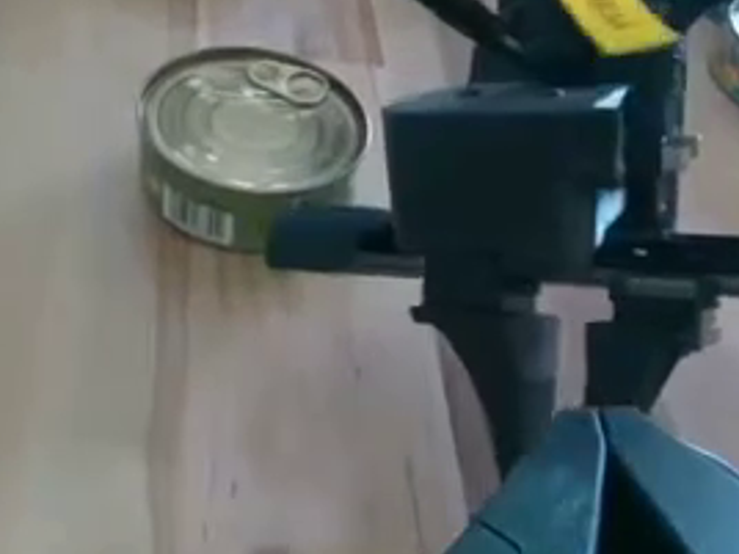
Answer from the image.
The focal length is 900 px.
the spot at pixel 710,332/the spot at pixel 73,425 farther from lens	The spot at pixel 73,425.
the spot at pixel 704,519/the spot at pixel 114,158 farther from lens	The spot at pixel 114,158.
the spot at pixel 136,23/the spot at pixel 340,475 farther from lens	The spot at pixel 136,23.
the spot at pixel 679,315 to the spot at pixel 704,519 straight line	17.3 centimetres.
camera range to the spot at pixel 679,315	23.3 centimetres.
